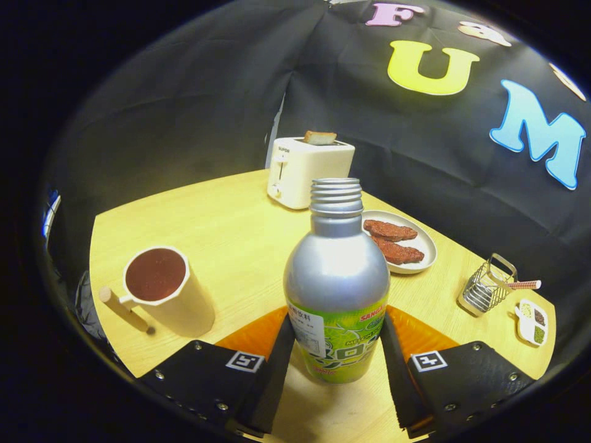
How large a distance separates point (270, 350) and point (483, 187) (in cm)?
61.2

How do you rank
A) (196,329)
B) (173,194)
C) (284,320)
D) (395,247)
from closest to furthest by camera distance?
(284,320) → (196,329) → (395,247) → (173,194)

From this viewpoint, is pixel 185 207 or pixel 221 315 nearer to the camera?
pixel 221 315

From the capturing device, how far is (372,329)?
96mm

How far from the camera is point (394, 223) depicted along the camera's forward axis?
0.43 metres

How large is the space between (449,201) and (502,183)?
0.594 ft

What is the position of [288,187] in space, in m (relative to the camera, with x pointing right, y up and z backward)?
(-0.018, 0.089, -0.454)

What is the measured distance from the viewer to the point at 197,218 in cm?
44.8

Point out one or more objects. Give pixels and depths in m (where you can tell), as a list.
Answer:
- plate (422, 243): 0.363 m
- wire holder (487, 286)
- white toaster (302, 169): 0.422 m
- small divided dish (533, 321)
- cream cup (167, 293)
- silver metal bottle (336, 277): 0.088 m

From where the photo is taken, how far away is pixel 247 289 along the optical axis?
287 millimetres

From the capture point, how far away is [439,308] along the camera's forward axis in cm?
23.1

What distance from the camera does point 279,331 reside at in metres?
0.11

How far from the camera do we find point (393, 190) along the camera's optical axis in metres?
0.60

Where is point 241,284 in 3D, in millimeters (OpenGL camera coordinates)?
(-88, -110, -294)

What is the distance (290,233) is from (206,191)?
341 mm

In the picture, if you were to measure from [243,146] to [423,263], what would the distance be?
39.60 inches

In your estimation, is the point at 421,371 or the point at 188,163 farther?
the point at 188,163

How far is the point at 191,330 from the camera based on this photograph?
190mm
